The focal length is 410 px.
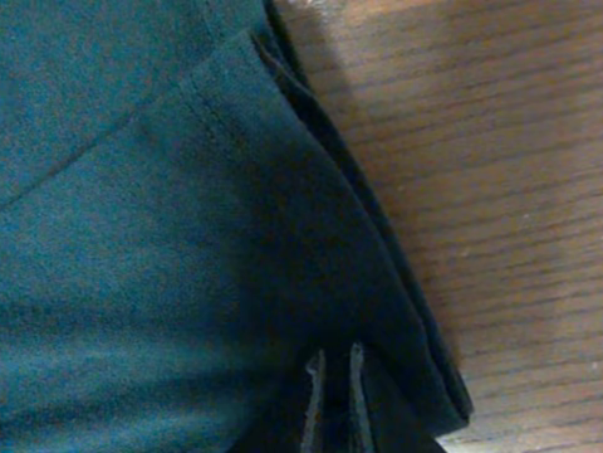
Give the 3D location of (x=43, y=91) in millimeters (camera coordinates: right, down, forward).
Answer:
(-62, -33, 104)

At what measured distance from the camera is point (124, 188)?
10.3 centimetres

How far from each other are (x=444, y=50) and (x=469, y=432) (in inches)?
3.53

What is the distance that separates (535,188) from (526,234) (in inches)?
0.42

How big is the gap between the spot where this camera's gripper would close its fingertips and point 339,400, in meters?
0.010

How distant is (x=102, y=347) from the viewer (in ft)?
0.360

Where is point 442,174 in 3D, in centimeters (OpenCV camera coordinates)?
(3.2, -1.2, 9.0)

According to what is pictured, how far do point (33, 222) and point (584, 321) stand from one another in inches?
5.36

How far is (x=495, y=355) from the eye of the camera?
0.093 m

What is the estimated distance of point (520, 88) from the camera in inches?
3.38

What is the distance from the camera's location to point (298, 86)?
9.3cm

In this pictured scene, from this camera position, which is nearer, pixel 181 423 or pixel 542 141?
pixel 542 141

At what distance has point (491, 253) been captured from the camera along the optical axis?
90mm

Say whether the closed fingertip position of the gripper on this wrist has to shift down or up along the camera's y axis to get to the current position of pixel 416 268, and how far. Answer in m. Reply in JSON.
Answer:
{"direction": "up", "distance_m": 0.025}

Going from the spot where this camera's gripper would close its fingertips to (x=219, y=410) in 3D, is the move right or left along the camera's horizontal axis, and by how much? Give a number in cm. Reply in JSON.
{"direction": "left", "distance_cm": 2.9}

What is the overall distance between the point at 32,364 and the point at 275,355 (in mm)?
66

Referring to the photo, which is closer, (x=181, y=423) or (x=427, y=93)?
(x=427, y=93)

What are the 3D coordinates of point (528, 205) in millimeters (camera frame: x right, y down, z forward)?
(52, -5, 88)

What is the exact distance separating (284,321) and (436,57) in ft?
0.234

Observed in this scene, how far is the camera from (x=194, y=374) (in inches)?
4.24

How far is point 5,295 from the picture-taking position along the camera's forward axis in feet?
0.365

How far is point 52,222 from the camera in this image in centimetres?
10.7

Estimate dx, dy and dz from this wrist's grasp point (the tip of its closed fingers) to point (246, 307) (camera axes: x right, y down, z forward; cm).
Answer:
(-2.1, -1.4, 0.8)

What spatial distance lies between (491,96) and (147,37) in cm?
8.1
